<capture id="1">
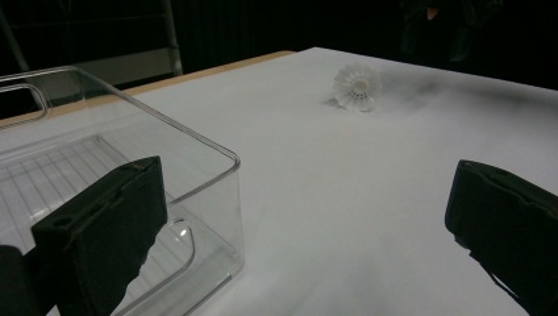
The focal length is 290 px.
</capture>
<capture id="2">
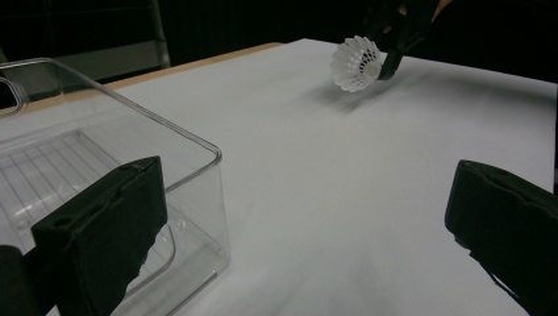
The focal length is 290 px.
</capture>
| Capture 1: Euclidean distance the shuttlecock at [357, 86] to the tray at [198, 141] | 0.295 meters |
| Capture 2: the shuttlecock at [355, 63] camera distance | 0.371 meters |
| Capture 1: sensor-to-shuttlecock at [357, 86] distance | 0.392 meters |
